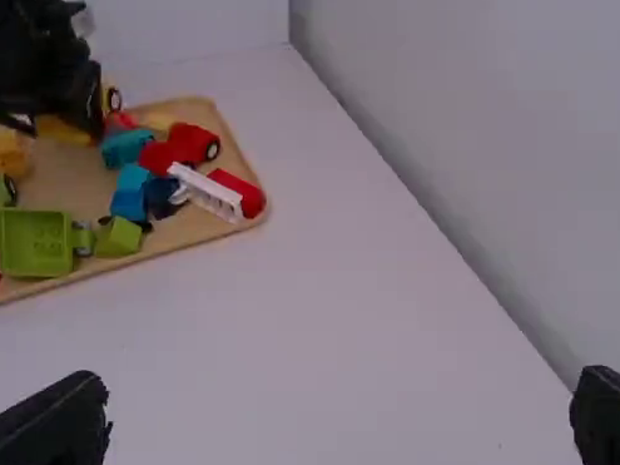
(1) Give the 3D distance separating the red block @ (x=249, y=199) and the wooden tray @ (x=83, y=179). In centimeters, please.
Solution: 21.2cm
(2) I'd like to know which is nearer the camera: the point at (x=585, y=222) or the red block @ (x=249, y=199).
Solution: the point at (x=585, y=222)
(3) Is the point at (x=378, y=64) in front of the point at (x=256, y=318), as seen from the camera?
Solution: no
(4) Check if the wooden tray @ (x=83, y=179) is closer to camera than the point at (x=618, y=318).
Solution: no
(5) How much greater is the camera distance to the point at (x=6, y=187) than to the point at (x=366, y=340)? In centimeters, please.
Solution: 9.5cm
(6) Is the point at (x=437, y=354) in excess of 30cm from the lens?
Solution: yes
